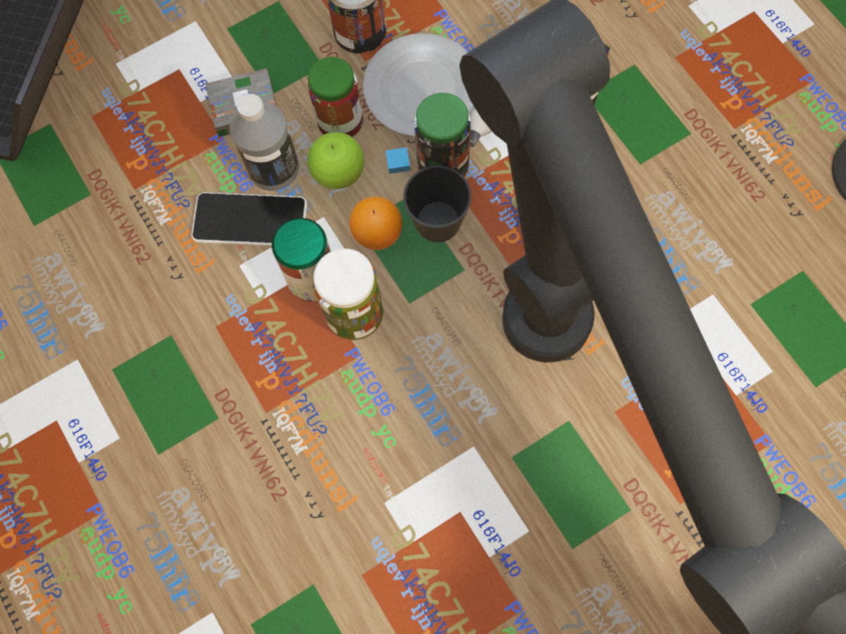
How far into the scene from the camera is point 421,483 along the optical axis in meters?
1.159

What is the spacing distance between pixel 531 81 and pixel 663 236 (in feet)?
1.777

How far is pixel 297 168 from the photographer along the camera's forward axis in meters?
1.285

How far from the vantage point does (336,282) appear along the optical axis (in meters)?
1.096

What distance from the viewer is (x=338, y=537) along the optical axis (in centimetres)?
114.1

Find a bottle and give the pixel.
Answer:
[264,143]

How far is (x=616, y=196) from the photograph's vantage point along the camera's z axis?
75.2 cm

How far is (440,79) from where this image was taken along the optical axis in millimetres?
1326

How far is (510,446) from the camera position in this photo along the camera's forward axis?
1.170 metres

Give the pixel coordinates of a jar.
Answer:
(335,96)

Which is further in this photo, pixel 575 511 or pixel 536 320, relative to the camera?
pixel 575 511

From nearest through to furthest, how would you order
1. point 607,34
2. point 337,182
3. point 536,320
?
point 536,320
point 337,182
point 607,34

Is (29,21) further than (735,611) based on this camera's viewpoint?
Yes

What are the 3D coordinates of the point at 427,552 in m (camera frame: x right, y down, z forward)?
(0.005, 0.277, 1.133)

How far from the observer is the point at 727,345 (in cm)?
120.1

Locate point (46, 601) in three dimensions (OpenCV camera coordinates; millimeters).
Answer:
(-441, 333, 1128)

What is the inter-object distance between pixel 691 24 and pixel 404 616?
884 mm

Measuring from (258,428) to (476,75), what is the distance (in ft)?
1.878

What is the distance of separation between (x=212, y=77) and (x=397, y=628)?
77.6 centimetres
